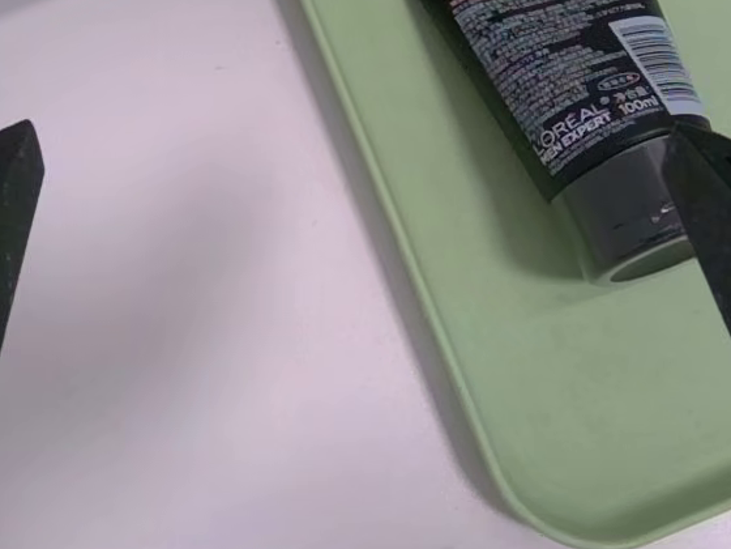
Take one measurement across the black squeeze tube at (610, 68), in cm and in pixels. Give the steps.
True span ≈ 5.4 cm
Opposite edges: (497, 119), (672, 41)
Span in pixels = √((672 - 497)² + (119 - 41)²) = 192 px
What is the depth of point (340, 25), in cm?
28.2
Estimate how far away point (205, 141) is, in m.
0.279
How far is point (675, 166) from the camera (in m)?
0.118
